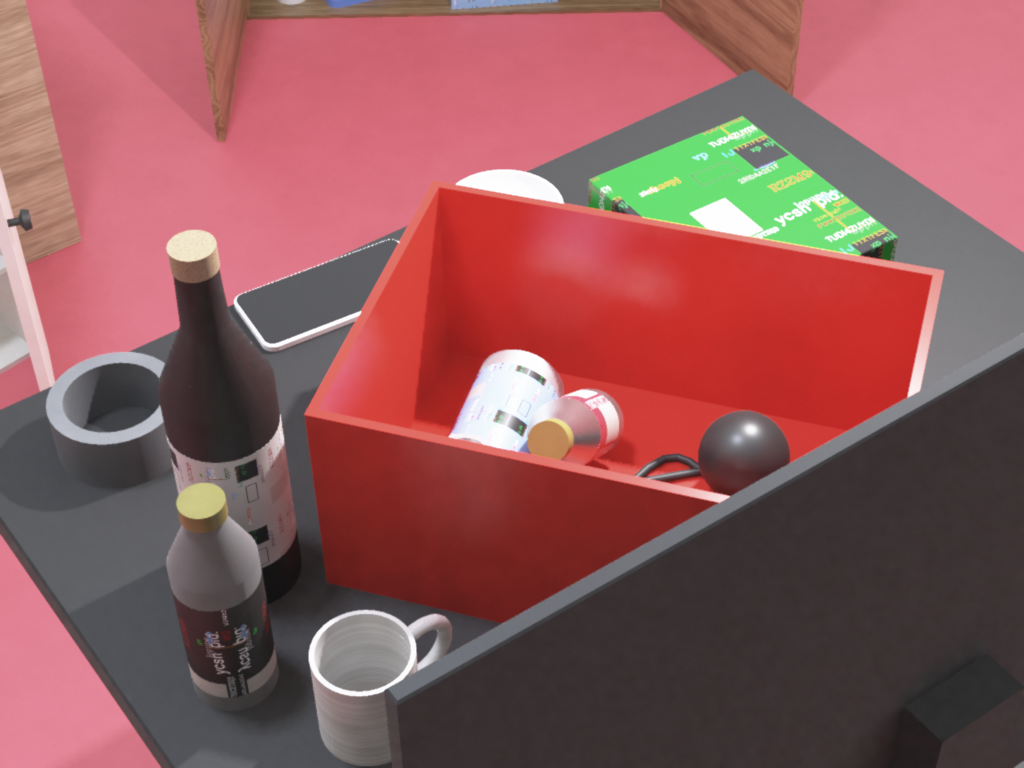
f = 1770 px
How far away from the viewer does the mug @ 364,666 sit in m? About 1.19 metres.
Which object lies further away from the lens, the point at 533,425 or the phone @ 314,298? The phone @ 314,298.
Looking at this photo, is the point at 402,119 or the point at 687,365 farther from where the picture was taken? The point at 402,119.
